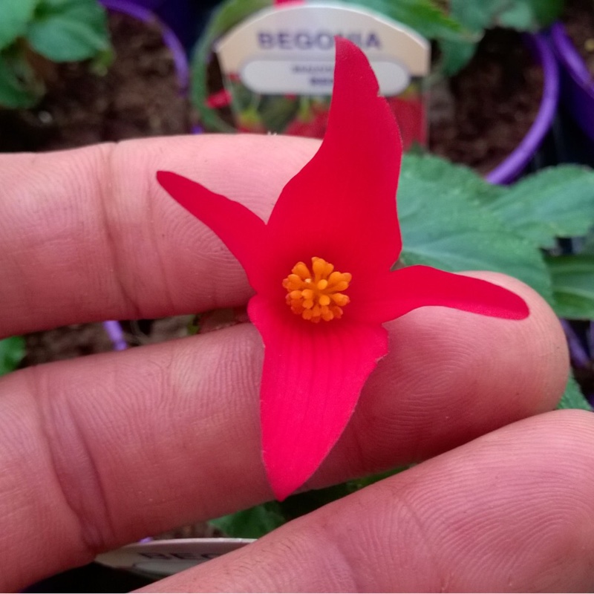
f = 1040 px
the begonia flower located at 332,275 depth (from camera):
118 millimeters
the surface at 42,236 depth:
132 millimeters
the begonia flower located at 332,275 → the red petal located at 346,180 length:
11 millimeters
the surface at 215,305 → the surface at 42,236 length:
24 millimeters
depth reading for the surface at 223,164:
133 millimeters
